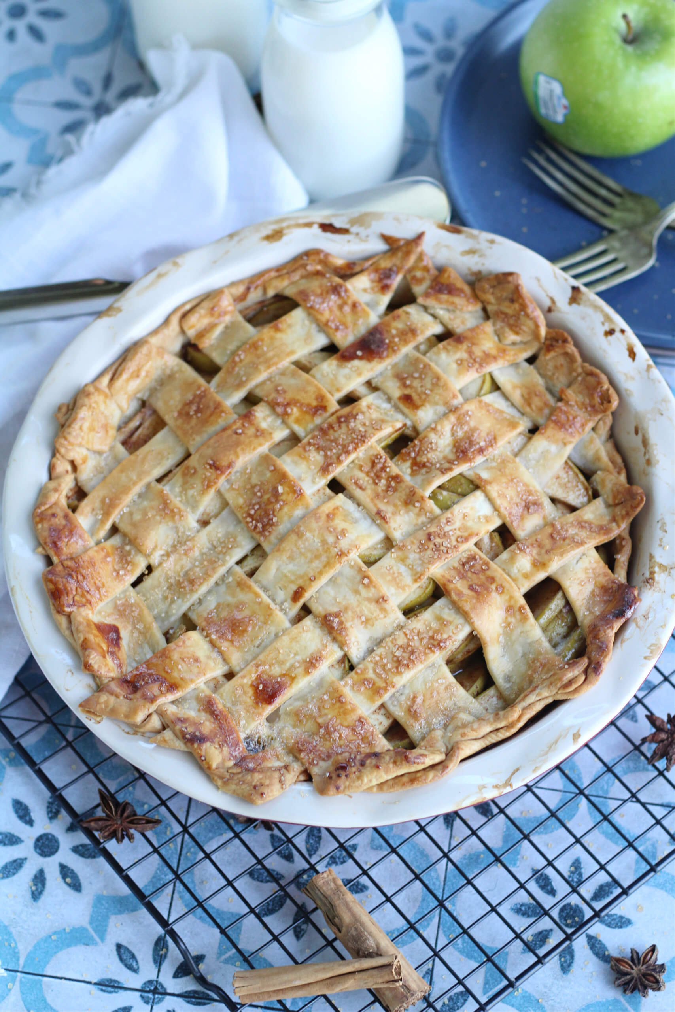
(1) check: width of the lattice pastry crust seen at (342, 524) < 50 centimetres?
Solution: yes
